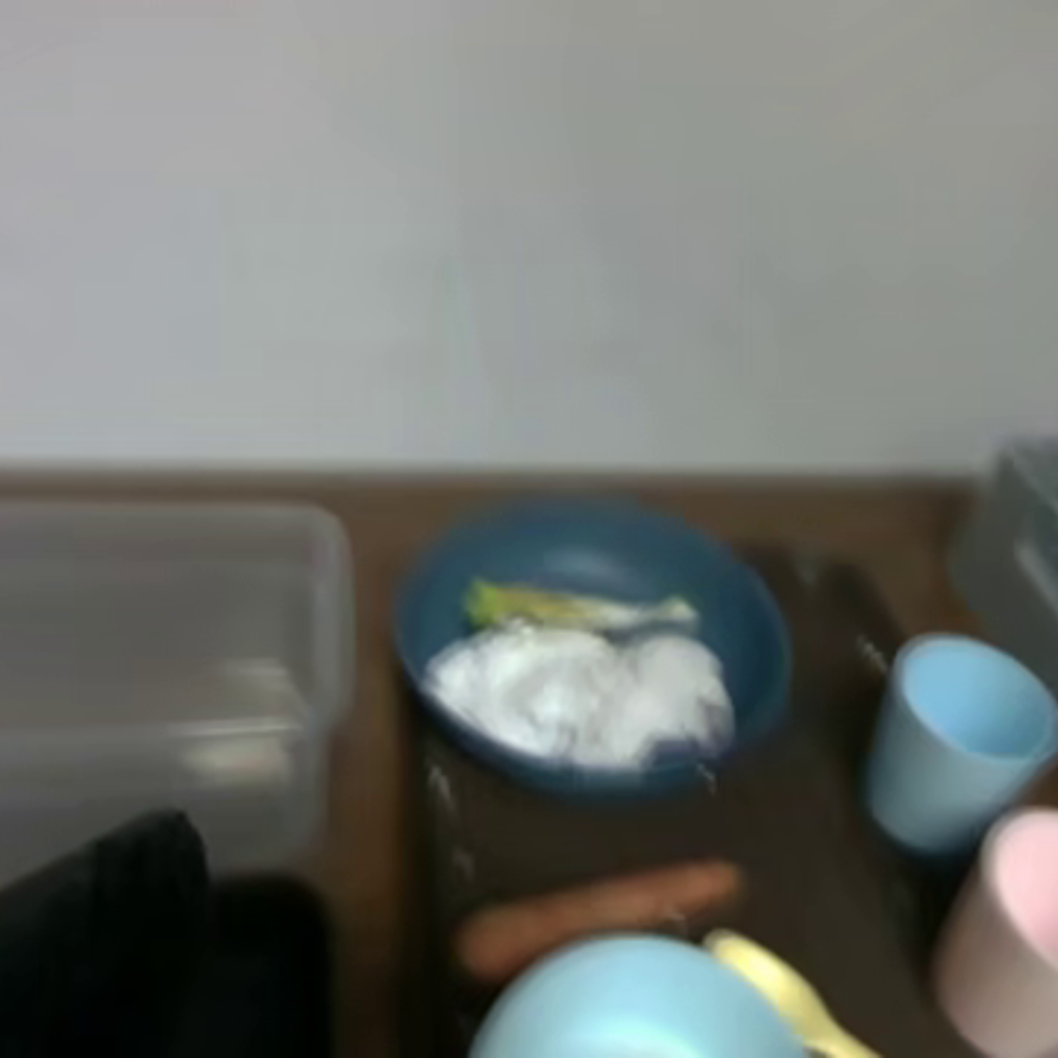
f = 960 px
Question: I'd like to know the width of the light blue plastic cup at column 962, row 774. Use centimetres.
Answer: Just about 10.2 cm.

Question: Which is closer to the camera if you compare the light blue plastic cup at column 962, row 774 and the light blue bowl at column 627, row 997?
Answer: The light blue bowl is the nearer one.

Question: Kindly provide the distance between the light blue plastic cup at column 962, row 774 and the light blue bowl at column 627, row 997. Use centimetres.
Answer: They're about 17.8 cm apart.

